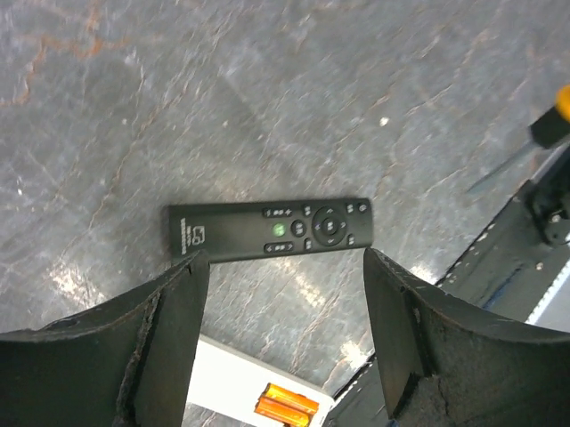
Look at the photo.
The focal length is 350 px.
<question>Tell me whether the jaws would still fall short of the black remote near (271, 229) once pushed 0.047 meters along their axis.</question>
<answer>yes</answer>
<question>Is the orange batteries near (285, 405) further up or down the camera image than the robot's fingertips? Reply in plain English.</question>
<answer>In the camera image, the orange batteries near (285, 405) appears further down.</answer>
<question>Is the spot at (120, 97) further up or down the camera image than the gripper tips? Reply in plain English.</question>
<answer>In the camera image, the spot at (120, 97) appears further up.</answer>
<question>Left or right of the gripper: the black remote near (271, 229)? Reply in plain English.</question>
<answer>Relative to my fingers, the black remote near (271, 229) is on my left.</answer>
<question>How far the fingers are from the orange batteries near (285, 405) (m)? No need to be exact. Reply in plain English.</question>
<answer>The orange batteries near (285, 405) is located 0.14 meters from the end effector's fingertips.</answer>
